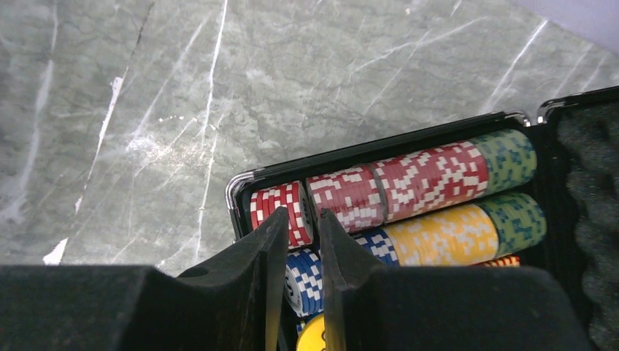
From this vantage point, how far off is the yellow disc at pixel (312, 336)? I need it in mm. 194 mm
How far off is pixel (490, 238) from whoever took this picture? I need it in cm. 20 cm
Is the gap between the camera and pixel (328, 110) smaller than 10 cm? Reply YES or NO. NO
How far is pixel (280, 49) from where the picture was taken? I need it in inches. 9 in
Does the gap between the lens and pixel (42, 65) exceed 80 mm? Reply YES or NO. YES
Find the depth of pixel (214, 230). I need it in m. 0.22 m
